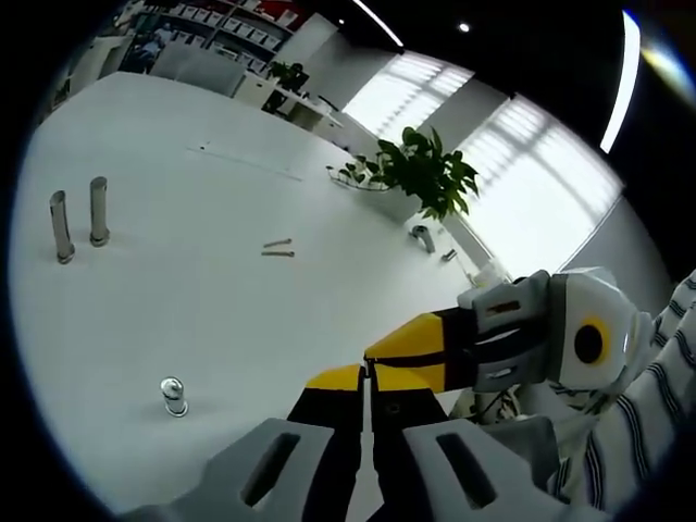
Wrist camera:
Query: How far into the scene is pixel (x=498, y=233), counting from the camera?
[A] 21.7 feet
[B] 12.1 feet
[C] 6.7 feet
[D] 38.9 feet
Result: [C]
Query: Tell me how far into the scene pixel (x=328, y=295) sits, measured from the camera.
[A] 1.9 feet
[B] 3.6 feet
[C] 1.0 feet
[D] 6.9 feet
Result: [C]
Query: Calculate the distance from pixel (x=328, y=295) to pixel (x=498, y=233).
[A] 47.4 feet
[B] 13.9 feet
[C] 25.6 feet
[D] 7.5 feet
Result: [D]
